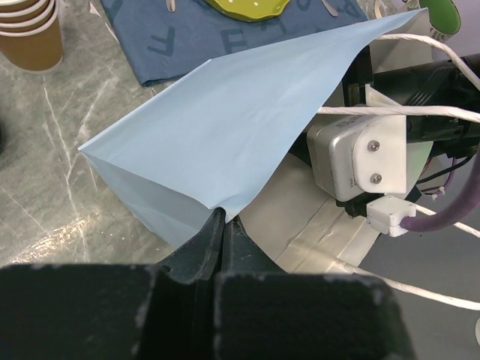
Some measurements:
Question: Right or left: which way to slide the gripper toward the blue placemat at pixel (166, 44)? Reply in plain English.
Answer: Confirmed: left.

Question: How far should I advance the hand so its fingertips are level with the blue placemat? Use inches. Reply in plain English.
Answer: Around 14.0 in forward.

